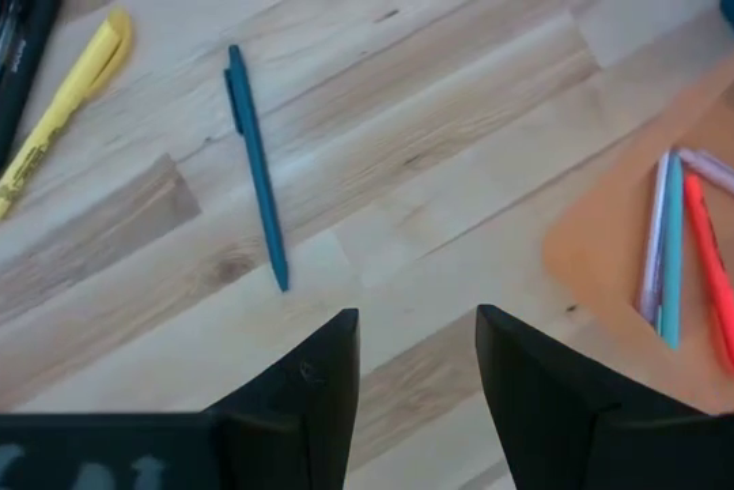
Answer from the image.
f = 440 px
(1) How far is the fingertip position from the teal pen @ 257,166 in centimeters?
Solution: About 18 cm.
(2) What's the sideways correction so the jaws line up with the yellow pen @ 56,115 in centimeters?
Solution: 19 cm to the left.
